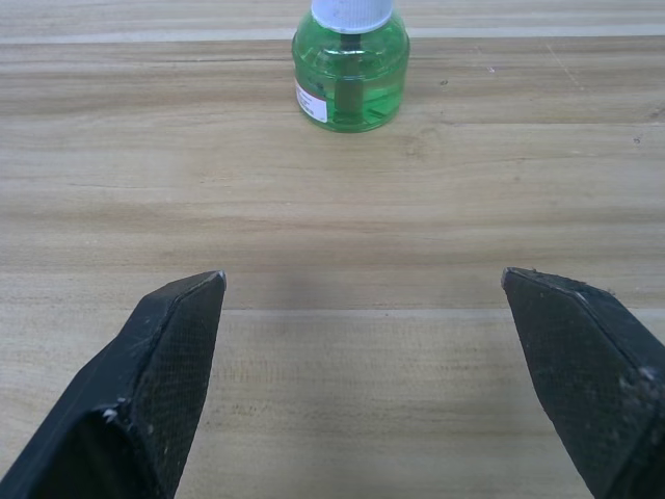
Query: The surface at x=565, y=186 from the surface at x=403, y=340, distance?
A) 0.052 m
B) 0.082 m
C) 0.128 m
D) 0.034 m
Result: B)
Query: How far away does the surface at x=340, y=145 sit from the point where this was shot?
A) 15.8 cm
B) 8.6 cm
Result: A)
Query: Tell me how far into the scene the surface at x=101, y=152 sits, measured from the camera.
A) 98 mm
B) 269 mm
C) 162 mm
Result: C)
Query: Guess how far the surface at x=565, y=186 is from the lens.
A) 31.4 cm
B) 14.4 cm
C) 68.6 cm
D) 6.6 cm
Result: B)
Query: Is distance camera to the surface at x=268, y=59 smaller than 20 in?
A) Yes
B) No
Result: A)
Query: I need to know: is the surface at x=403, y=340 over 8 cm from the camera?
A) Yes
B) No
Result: A)
